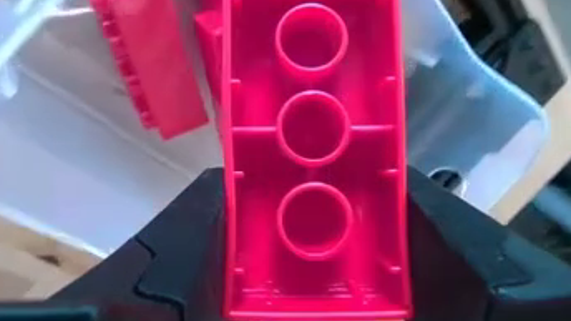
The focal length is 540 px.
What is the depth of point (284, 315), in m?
0.088
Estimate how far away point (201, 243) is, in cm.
7.5
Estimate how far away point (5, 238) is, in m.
0.235
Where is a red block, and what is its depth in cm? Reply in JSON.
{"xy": [314, 75], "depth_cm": 9.7}
